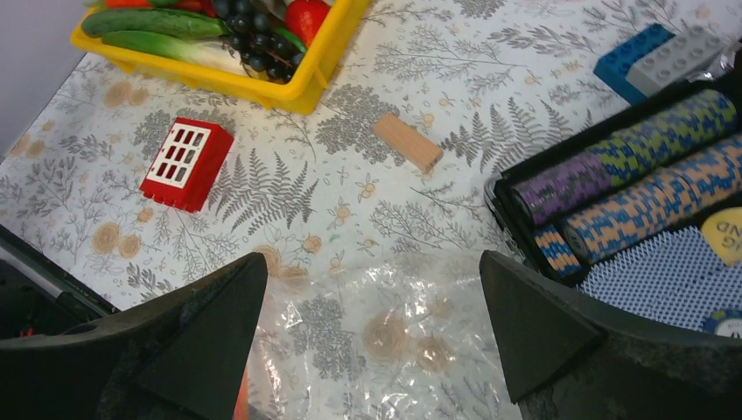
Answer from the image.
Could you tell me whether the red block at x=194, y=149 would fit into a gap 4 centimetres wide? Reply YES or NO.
NO
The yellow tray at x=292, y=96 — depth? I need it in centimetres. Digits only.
37.7
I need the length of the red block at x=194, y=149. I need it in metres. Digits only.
0.101
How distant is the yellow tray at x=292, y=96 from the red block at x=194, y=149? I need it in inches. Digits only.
5.1
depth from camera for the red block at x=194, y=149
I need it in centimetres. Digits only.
41.5
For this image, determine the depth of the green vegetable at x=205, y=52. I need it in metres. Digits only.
0.431
